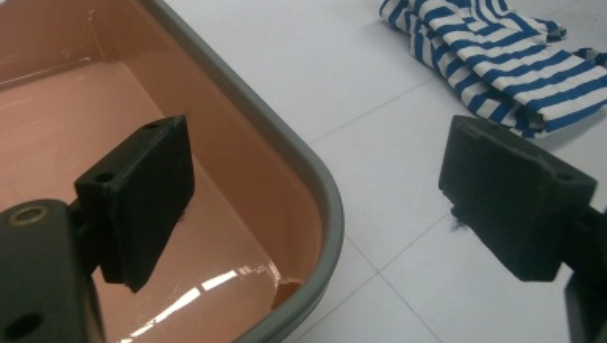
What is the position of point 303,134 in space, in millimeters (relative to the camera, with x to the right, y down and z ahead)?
(0, -26, 241)

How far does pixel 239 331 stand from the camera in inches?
6.38

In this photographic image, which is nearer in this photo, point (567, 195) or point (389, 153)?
point (567, 195)

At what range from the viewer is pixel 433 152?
24.3cm

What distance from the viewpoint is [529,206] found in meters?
0.075

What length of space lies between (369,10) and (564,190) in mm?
340

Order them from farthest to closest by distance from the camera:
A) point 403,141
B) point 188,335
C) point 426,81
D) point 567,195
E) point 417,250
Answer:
point 426,81, point 403,141, point 417,250, point 188,335, point 567,195

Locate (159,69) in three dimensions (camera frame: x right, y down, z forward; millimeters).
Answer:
(-86, -61, 199)

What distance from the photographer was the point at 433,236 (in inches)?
7.98

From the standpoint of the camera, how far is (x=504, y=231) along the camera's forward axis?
0.267 ft

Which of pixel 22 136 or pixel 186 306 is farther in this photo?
pixel 22 136

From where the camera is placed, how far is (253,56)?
29.0 centimetres

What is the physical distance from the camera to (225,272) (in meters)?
0.177

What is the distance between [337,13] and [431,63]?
0.378 feet

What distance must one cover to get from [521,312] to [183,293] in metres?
0.177

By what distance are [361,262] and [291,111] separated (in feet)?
0.404

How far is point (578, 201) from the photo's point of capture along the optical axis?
70 mm

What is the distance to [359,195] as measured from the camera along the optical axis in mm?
214

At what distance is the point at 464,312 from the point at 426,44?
220mm

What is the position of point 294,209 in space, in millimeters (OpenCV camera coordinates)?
(-4, 15, 135)

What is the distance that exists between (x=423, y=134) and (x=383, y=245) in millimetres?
100

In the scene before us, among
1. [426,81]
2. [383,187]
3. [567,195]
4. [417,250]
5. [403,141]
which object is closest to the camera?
[567,195]

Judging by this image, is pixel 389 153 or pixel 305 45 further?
pixel 305 45
